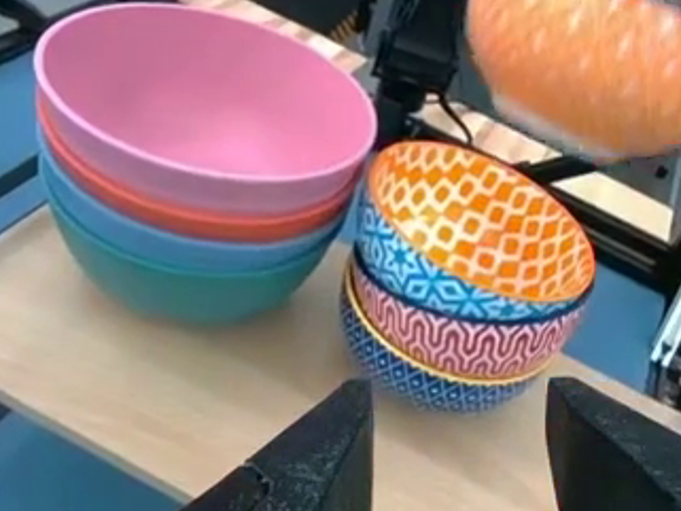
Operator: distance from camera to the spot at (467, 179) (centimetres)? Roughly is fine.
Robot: 37 centimetres from the camera.
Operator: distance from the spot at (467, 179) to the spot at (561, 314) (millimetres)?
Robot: About 98 millimetres.
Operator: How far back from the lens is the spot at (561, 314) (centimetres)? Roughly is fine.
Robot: Somewhere near 31 centimetres.
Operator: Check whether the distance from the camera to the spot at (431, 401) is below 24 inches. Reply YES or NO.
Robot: YES
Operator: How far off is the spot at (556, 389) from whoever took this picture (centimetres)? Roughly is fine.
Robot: Depth: 10 centimetres.
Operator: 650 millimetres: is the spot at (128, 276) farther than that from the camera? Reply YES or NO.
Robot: NO
